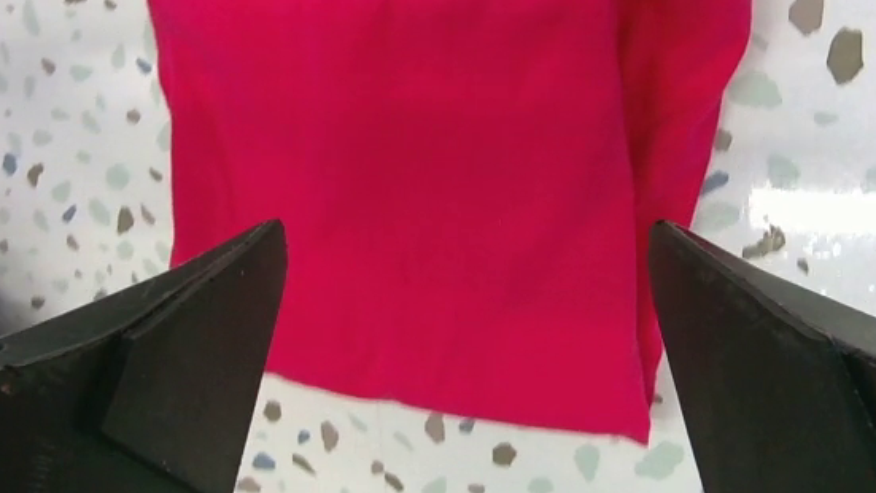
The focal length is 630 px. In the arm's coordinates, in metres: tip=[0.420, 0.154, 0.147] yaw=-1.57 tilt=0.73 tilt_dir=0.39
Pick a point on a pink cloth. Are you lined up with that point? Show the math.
Pink cloth: at (466, 129)
Where the gripper would land if lowered straight down: (553, 152)
Offset right in the picture ≈ -0.035 m
Offset up in the picture ≈ 0.007 m
Picture right, in the arm's axes = (cos(yaw), sin(yaw)) = (cos(-1.57), sin(-1.57)) = (0.001, -1.000)
Picture up, in the arm's axes = (-sin(yaw), cos(yaw)) = (1.000, 0.001)
Move = offset right * picture right + offset up * picture up = -0.035 * (0.001, -1.000) + 0.007 * (1.000, 0.001) = (0.007, 0.035) m
New position = tip + move = (0.420, 0.154) + (0.007, 0.035) = (0.427, 0.189) m
Distance to move = sqrt(0.007^2 + 0.035^2) = 0.036 m
Lined up (within 0.02 m)? 0.036 >= 0.02, so no
